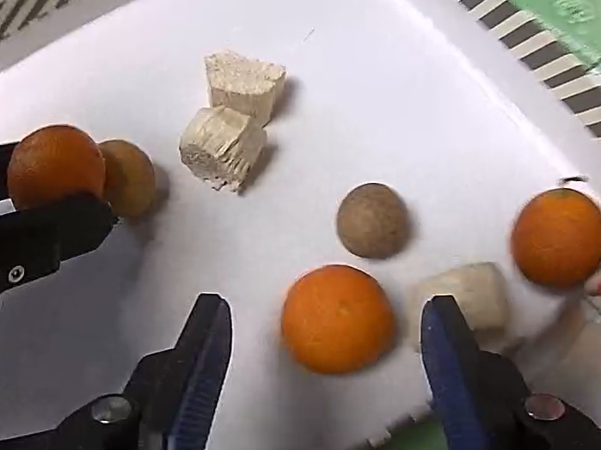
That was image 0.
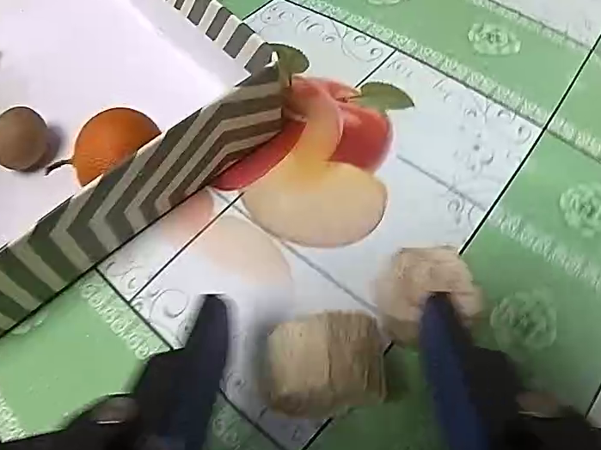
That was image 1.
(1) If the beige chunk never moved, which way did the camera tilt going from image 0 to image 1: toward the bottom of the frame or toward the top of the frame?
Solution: Toward the top of the frame
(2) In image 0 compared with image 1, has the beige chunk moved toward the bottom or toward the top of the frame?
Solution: Toward the top
